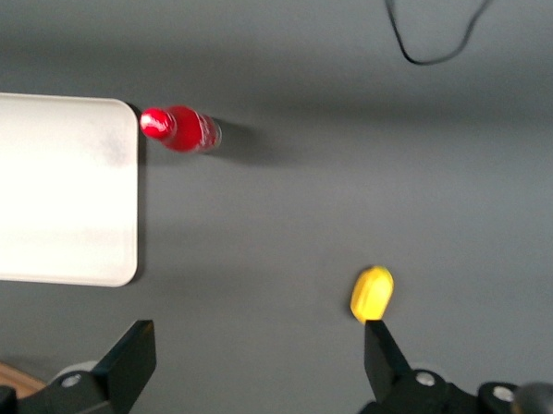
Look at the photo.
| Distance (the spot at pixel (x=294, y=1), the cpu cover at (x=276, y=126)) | Not in view. |
